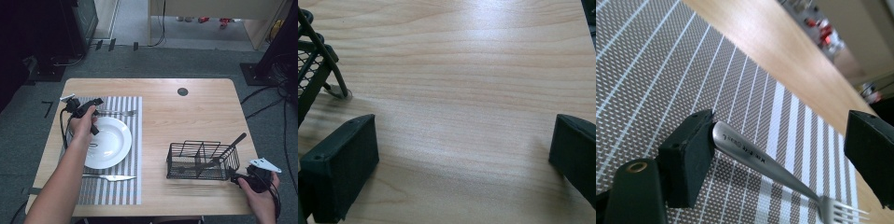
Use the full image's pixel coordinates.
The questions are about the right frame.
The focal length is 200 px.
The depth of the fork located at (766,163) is 115 millimeters.
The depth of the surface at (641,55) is 118 millimeters.
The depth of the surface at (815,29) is 2130 millimeters.
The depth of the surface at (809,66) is 248 millimeters.
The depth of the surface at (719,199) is 118 millimeters.
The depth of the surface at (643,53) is 119 millimeters.
